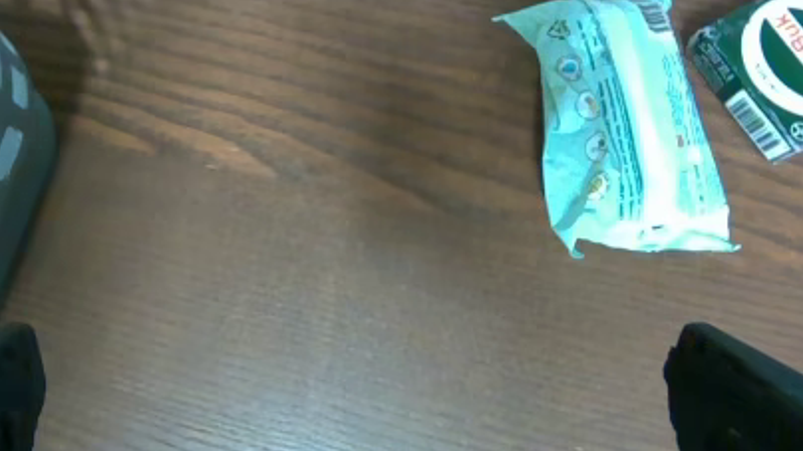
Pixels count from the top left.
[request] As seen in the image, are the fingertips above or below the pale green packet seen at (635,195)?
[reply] below
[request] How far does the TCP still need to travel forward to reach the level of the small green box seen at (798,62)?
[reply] 7.2 inches
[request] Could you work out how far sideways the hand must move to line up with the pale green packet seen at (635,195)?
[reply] right 4.3 inches
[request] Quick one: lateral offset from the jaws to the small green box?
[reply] right 7.3 inches
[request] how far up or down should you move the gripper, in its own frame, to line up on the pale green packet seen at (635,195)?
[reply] down 2.3 inches
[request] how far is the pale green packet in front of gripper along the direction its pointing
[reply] 5.6 inches
